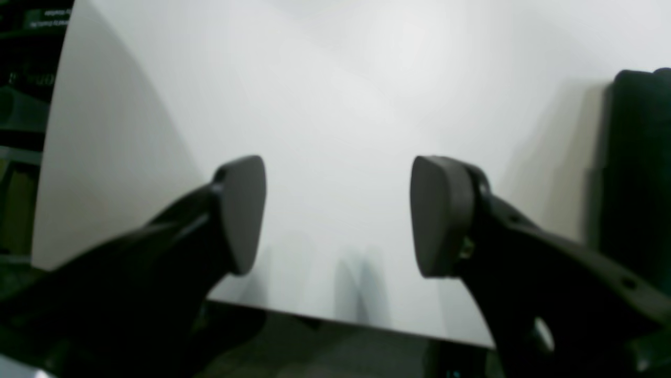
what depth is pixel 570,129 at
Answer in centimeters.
17.6 centimeters.
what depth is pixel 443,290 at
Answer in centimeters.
17.9 centimeters.
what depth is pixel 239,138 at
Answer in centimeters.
18.8 centimeters.
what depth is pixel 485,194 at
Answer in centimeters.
7.5 centimeters.
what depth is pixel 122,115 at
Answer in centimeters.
19.3 centimeters.
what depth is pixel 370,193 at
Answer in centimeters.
18.3 centimeters.
